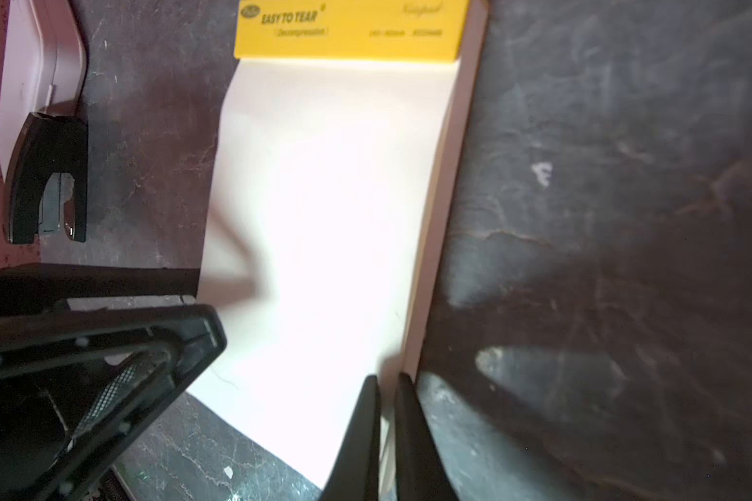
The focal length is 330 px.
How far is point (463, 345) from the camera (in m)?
0.099
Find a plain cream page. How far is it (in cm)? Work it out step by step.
Position in the image: (328, 131)
Edges: (267, 449), (345, 62)
Apparent size = √((345 − 267)² + (449 − 62)²) = 395 px
Real size ≈ 13.0 cm
Distance = focal length × real size / apparent size = 330 × 13.0 / 395 = 10.9 cm
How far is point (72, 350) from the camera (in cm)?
8.4
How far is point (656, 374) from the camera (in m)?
0.073
